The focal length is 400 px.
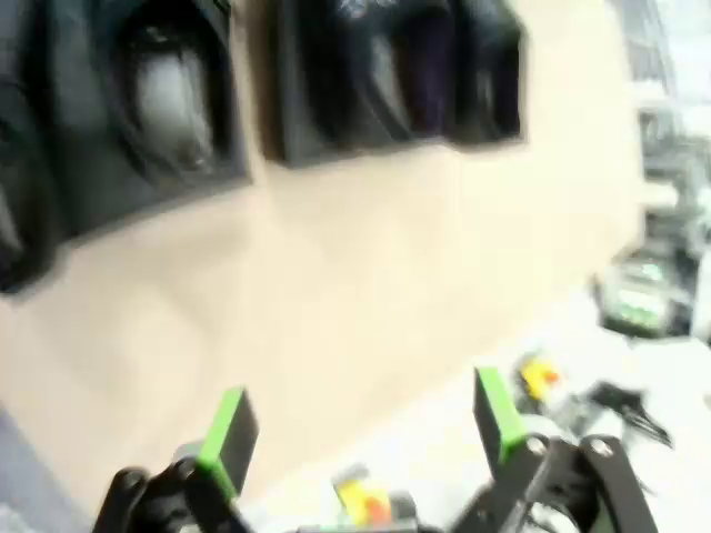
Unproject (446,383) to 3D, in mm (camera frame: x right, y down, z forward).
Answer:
(128, 158, 558)

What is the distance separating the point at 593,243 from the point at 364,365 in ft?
1.80

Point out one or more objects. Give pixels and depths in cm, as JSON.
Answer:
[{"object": "shoes", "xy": [168, 93], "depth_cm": 23.9}]

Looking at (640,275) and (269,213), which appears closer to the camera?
(269,213)

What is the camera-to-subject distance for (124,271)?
0.32 meters

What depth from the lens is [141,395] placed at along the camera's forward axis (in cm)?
34.3

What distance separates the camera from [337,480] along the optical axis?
0.67 meters

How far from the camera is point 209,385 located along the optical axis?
1.245ft

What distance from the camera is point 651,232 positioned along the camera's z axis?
89.58 inches

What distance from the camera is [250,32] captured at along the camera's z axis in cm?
32.8

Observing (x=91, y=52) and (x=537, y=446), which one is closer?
(x=537, y=446)

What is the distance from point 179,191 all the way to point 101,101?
0.294 ft

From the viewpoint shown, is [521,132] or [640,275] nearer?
[521,132]

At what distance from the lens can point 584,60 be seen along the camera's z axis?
0.60 m

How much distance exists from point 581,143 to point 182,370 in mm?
715

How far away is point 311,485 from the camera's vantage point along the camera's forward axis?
0.65 m

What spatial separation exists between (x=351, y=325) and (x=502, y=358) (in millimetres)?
520

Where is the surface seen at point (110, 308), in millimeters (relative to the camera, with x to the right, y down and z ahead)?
(-221, 31, 316)
